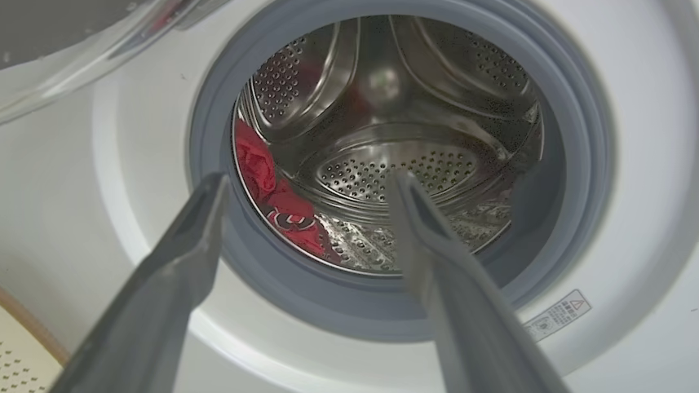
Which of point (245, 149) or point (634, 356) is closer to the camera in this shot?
point (634, 356)

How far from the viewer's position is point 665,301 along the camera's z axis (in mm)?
350

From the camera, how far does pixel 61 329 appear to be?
18.26 inches

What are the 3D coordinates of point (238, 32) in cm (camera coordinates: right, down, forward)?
(-8.7, -12.9, 30.0)

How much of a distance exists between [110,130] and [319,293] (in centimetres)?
26.2

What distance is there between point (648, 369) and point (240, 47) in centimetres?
45.0

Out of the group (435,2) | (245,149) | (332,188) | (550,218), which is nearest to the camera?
(435,2)

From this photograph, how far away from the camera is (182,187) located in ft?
1.223

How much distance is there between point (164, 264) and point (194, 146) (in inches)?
11.52

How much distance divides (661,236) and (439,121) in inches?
16.60

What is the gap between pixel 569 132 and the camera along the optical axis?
307 millimetres

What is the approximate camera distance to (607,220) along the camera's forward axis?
34.1cm

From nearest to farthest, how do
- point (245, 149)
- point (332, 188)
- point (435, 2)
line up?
point (435, 2) → point (245, 149) → point (332, 188)

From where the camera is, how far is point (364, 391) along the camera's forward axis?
1.501 ft

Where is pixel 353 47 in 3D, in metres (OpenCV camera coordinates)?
(0.006, -0.247, 0.654)

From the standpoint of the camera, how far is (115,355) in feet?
0.202

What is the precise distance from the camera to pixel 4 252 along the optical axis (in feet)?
1.365

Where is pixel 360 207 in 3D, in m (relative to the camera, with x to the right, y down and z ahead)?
(0.019, 0.021, 0.815)

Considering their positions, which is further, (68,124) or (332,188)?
(332,188)

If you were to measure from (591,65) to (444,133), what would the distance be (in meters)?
0.442

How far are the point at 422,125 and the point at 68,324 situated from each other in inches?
23.50

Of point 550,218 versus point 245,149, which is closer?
point 550,218

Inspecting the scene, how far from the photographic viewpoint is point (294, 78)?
705 millimetres
